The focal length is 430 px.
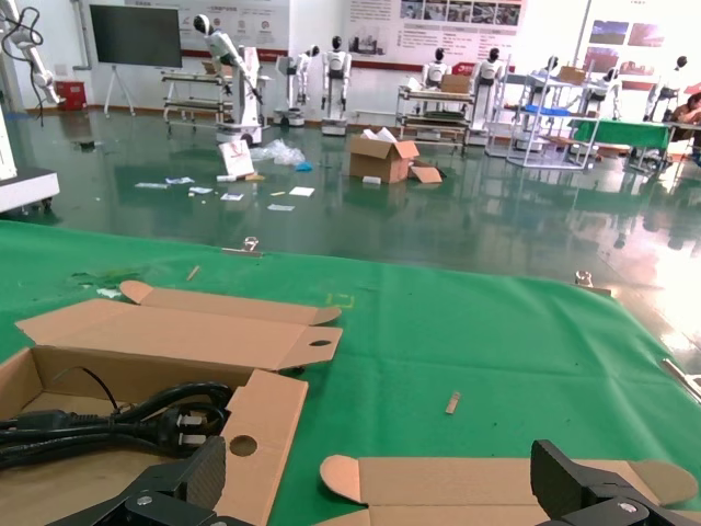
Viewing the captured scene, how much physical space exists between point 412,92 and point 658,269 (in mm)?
3761

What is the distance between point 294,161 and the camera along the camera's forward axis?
4587 mm

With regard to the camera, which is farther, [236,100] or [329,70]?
[329,70]

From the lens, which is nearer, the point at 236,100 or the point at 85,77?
the point at 236,100

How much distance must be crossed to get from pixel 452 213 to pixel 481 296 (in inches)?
116.69

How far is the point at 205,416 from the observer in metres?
0.373

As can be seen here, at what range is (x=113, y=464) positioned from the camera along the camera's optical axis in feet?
1.137

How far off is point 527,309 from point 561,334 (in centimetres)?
6.9

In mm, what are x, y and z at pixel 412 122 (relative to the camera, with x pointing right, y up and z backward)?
(779, 1880, -5608)

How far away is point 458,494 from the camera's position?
0.340m

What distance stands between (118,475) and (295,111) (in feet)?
19.892

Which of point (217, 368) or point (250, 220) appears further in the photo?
point (250, 220)

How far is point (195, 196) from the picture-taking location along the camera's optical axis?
11.369 ft

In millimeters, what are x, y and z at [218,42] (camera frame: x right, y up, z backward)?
(-1497, 2493, -4745)

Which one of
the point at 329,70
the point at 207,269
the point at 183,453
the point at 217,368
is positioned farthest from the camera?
the point at 329,70

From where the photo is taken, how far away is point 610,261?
9.425 feet

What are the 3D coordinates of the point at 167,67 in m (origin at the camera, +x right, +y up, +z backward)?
(-2.520, 2.692, -5.770)

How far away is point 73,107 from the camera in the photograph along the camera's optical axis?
5949 mm

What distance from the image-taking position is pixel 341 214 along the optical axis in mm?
3350

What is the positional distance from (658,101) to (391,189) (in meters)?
3.621

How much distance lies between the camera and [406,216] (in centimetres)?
340.0

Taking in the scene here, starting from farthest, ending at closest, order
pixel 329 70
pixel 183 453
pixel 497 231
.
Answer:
pixel 329 70 → pixel 497 231 → pixel 183 453

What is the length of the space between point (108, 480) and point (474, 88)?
6014mm
